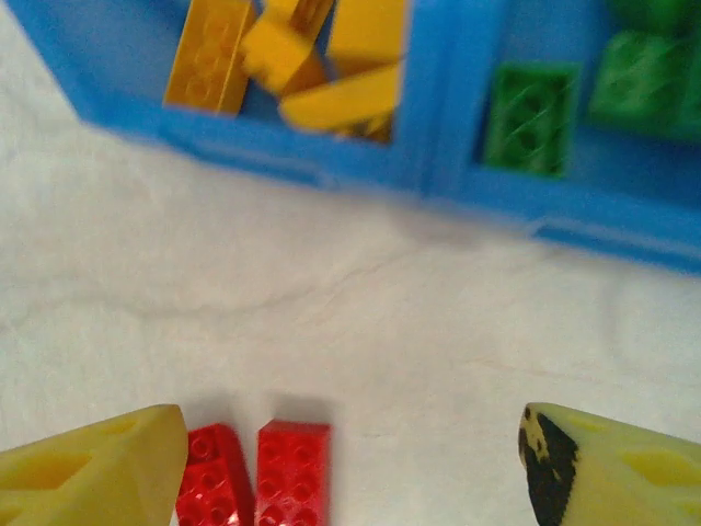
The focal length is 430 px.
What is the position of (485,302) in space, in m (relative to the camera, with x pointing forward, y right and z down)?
(0.201, 0.066, 0.018)

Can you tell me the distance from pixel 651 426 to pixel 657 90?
14.1cm

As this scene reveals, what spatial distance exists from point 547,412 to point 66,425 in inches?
10.21

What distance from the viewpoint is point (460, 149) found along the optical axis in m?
0.13

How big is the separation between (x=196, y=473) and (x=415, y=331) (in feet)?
0.41

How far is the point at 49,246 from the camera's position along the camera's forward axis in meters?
0.25

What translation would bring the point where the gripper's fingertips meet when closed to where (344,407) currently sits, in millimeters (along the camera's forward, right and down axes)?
(118, -2, 35)

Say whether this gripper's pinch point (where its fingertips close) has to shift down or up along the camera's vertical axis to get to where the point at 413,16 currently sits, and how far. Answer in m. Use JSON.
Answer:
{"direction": "up", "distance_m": 0.096}

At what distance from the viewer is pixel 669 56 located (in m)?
0.17

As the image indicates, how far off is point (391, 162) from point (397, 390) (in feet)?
0.37

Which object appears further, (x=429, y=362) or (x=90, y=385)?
(x=90, y=385)

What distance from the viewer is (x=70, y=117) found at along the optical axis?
25.3 cm

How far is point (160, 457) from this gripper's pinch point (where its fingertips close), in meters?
0.04

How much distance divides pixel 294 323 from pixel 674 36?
20.6cm

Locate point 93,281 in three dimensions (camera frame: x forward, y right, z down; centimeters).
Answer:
(24.3, -14.3, 0.9)

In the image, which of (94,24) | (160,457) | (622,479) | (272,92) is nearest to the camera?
(622,479)

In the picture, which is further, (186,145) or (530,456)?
(186,145)

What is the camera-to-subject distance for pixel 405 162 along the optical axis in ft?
0.47

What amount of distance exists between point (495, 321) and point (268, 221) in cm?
12.2

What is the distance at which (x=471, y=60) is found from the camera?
0.345 feet

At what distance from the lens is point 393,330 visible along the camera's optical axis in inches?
8.20

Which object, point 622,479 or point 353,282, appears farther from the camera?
point 353,282

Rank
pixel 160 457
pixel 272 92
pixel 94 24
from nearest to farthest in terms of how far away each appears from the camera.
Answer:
pixel 160 457 < pixel 94 24 < pixel 272 92

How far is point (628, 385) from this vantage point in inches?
7.36

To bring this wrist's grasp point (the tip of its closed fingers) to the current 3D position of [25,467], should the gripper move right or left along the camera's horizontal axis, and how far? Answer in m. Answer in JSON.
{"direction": "left", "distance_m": 0.053}

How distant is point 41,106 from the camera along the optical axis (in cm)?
25.8

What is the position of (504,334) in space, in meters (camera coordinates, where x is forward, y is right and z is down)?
(0.198, 0.073, 0.032)
